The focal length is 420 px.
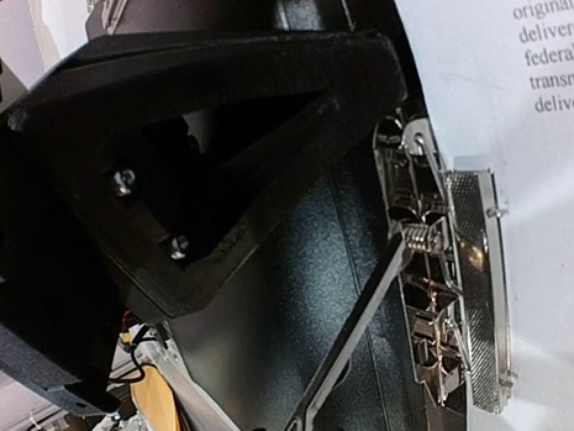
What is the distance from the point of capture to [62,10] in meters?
0.322

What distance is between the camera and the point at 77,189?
3.05 inches

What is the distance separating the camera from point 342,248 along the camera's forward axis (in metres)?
0.137

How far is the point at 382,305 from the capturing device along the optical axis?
13.1 centimetres

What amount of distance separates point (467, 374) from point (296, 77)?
95 millimetres

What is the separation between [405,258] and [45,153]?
0.093 m

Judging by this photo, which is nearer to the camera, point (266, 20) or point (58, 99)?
point (58, 99)

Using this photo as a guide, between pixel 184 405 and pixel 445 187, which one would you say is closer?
pixel 445 187

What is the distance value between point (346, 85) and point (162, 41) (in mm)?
42

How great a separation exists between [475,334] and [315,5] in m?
0.098

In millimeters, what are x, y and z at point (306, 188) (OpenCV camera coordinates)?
(5, -6, 98)

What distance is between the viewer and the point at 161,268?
0.312 feet

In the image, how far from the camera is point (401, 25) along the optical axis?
3.36 inches

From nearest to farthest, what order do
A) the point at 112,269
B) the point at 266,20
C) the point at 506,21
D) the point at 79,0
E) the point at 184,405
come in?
the point at 506,21 < the point at 112,269 < the point at 266,20 < the point at 79,0 < the point at 184,405

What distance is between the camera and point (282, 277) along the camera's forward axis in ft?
0.583

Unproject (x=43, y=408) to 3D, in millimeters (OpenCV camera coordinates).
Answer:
(-518, 404, 727)

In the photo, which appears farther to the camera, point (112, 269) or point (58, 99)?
point (112, 269)

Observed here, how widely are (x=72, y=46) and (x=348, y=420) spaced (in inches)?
14.70

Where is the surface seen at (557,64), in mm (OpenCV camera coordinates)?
(48, -27, 61)

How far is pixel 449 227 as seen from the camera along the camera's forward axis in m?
0.098

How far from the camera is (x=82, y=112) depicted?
0.233 feet

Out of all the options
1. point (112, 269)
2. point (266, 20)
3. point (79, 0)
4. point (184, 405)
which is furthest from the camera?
point (184, 405)

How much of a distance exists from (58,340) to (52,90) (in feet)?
0.165
